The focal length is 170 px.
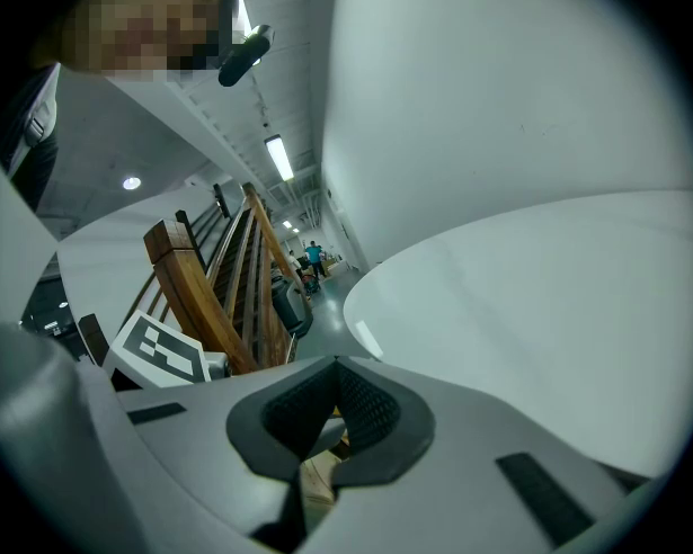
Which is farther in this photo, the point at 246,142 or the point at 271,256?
the point at 271,256

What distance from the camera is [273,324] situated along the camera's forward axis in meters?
1.515

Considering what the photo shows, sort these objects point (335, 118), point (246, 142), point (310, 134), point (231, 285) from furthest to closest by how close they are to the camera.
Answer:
point (310, 134), point (246, 142), point (335, 118), point (231, 285)

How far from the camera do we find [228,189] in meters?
3.704

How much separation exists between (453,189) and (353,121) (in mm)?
987

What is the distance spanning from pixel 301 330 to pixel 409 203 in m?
1.865

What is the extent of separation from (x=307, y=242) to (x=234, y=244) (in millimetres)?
3416

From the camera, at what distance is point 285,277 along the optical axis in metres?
2.192

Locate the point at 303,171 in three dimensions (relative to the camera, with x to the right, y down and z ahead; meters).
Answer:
(-0.806, -2.010, 2.876)

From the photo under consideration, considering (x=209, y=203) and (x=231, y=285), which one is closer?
(x=231, y=285)

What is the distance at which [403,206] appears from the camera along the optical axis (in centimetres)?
108.2

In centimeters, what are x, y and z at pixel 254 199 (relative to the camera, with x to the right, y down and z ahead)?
(-142.0, -119.4, 229.0)

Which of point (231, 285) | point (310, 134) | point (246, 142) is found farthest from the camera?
point (310, 134)

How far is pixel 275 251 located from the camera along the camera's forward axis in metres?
2.529

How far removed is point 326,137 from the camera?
1701 mm

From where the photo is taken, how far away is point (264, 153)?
80.79 inches

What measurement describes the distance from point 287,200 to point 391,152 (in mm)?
3802

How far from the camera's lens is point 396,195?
43.17 inches

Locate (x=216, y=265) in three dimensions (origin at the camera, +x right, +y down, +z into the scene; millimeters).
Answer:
(-756, -69, 845)

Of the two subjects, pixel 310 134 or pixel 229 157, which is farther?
pixel 310 134

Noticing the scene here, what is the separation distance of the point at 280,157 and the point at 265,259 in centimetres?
138.4

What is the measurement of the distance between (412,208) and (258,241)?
1.705 metres

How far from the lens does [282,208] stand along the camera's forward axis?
4.053 m
